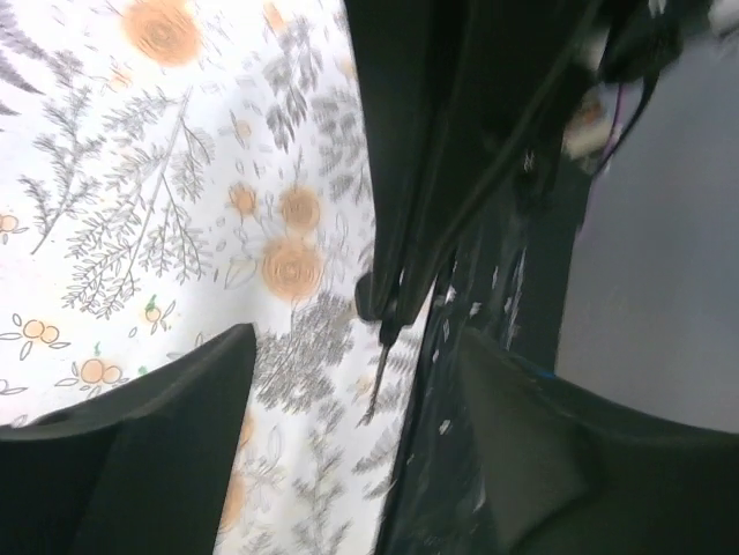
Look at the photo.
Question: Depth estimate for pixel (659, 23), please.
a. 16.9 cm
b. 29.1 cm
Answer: b. 29.1 cm

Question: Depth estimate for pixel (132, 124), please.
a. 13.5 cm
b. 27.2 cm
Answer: b. 27.2 cm

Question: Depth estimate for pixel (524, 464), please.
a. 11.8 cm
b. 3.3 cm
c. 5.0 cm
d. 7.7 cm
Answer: d. 7.7 cm

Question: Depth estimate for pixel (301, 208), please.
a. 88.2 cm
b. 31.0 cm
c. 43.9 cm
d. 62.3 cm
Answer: b. 31.0 cm

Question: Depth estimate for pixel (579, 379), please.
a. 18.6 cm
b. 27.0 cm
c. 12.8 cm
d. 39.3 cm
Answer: d. 39.3 cm

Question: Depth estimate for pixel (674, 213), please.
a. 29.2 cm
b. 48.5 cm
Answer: b. 48.5 cm

